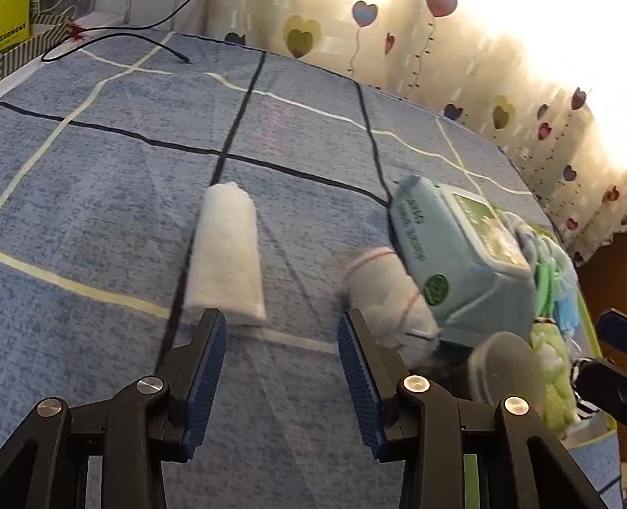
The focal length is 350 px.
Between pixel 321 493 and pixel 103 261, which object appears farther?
pixel 103 261

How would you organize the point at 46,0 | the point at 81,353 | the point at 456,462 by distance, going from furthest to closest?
the point at 46,0 > the point at 81,353 > the point at 456,462

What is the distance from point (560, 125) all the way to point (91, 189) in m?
0.97

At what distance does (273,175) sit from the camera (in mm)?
295

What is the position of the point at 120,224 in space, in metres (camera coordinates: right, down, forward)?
(-0.133, -0.019, 0.212)

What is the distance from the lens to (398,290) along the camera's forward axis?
21.1 centimetres

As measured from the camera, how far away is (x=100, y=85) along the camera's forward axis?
0.966 feet

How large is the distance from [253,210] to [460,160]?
38.9cm

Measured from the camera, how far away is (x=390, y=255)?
0.746 feet

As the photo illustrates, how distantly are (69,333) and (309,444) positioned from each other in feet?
0.49

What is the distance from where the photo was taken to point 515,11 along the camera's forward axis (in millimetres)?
469

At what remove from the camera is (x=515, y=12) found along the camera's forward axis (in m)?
0.47

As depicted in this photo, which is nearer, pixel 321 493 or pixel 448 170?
pixel 321 493

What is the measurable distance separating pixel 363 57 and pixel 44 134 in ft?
1.65

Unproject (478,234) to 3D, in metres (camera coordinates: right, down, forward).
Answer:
(0.125, -0.013, 0.239)

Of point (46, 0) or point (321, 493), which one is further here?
point (46, 0)

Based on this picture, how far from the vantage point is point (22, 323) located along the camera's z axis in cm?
14.4

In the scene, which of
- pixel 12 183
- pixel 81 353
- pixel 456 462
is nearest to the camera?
pixel 456 462

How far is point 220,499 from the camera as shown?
0.452ft

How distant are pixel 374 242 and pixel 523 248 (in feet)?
0.51

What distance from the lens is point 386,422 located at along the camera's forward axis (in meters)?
0.07

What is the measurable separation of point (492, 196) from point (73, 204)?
1.636ft

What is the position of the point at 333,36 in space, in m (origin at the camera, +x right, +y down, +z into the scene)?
(0.041, -0.356, 0.486)
